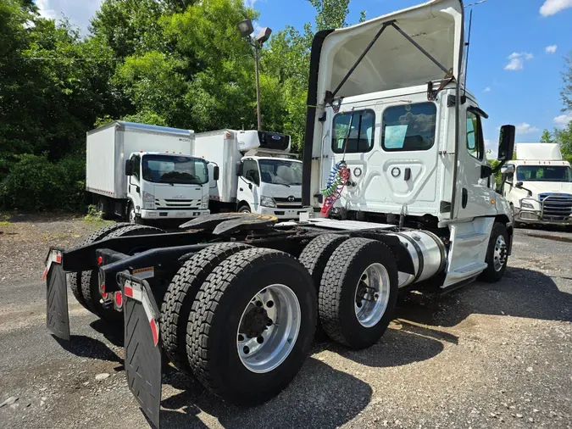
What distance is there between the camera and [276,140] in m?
13.3

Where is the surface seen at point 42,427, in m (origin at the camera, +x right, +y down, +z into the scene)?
(-1.54, 1.35, 2.52)

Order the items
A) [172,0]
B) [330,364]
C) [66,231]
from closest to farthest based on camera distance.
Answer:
[330,364] → [66,231] → [172,0]

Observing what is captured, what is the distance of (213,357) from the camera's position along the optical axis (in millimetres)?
2410

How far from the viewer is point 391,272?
3975mm

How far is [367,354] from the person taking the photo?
366 centimetres

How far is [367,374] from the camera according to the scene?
329 cm

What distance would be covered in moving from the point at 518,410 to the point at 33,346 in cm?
408

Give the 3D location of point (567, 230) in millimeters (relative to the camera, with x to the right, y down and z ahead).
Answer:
(10413, 580, 14773)

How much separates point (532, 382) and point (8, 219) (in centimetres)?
1563

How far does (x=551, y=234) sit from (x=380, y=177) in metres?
10.8

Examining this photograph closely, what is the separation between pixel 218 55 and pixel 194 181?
13941 millimetres

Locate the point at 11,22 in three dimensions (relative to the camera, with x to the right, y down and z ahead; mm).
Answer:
(-11962, -8362, 17391)

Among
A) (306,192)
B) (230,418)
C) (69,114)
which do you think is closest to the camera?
(230,418)

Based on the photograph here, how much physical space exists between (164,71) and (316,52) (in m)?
17.0

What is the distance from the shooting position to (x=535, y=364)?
362 cm

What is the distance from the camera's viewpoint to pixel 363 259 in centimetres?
363

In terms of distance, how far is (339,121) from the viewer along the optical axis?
6.15 m

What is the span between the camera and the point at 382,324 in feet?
12.6

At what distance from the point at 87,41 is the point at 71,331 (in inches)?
997

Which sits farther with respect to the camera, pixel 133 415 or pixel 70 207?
pixel 70 207

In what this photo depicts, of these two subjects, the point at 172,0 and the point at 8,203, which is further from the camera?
the point at 172,0

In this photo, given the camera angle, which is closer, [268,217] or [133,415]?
[133,415]
